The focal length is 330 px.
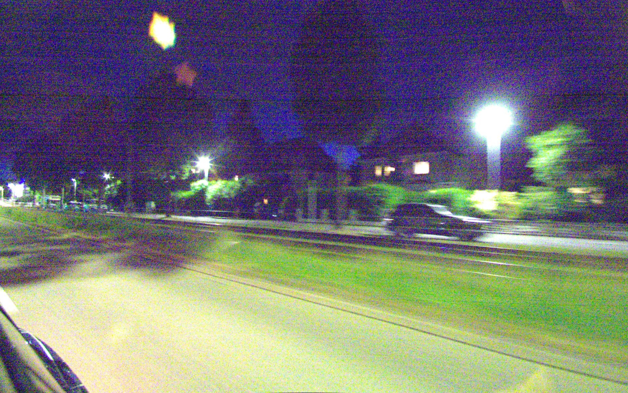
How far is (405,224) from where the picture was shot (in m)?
14.3

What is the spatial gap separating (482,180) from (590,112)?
1904 cm

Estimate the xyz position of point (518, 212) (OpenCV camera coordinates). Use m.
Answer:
(11.59, 0.91, 18.10)

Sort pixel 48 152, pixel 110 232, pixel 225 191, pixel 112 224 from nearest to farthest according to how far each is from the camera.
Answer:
pixel 110 232
pixel 112 224
pixel 225 191
pixel 48 152

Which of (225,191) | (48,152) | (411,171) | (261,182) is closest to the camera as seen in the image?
(411,171)

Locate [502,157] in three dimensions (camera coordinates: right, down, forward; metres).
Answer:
(38.37, -7.38, 64.78)

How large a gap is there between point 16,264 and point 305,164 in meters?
35.6

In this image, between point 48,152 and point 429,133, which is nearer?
point 429,133

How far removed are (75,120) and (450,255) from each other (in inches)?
1834

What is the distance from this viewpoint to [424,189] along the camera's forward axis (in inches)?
1218

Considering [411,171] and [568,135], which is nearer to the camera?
[568,135]

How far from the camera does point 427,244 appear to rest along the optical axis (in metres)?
12.1

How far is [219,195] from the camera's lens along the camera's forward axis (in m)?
35.3

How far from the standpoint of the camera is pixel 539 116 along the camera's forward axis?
1853 cm

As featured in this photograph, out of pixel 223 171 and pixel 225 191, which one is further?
pixel 223 171

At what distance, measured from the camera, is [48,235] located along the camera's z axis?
1580 cm

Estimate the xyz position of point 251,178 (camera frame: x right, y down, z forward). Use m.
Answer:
(-7.04, -1.94, 39.65)

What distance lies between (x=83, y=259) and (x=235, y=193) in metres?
26.3

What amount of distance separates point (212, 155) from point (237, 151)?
3919mm

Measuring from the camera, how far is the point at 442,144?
111 ft

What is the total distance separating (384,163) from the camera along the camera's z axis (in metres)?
34.3

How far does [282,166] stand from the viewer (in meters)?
45.3

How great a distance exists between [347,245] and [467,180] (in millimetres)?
23896
